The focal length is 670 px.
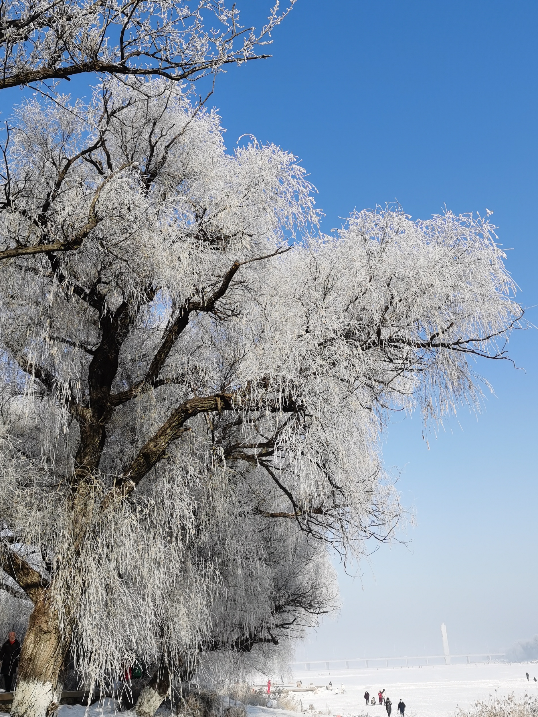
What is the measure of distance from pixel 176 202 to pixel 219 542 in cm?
473

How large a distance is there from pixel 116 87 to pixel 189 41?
16.2 ft

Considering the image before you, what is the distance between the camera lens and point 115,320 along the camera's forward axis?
337 inches

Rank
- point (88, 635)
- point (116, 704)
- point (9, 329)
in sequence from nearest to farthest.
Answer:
point (88, 635) < point (9, 329) < point (116, 704)

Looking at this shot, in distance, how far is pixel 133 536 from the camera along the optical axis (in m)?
7.30

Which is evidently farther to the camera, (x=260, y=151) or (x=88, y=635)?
(x=260, y=151)

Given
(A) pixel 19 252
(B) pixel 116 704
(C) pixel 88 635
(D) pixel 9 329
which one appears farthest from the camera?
(B) pixel 116 704

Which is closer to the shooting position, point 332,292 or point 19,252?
point 19,252

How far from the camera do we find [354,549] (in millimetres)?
8107

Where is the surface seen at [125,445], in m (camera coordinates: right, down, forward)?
(-1.94, 1.16, 9.13)

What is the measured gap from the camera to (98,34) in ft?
15.6

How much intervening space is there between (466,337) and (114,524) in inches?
175

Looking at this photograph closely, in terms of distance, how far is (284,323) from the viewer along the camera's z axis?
753 centimetres

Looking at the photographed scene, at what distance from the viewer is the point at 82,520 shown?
751 cm

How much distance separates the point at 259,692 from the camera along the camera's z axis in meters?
25.3

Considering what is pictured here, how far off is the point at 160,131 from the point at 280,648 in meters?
12.8

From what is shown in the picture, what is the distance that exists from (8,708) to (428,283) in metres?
9.56

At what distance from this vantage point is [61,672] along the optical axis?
782 centimetres

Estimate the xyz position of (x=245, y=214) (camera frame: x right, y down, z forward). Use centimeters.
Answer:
(-30, -188, 864)

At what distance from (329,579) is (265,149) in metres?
10.2

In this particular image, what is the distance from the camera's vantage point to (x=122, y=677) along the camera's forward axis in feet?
27.4

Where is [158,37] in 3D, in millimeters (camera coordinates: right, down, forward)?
(-811, -2367, 4787)

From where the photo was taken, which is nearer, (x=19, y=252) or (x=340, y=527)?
(x=19, y=252)
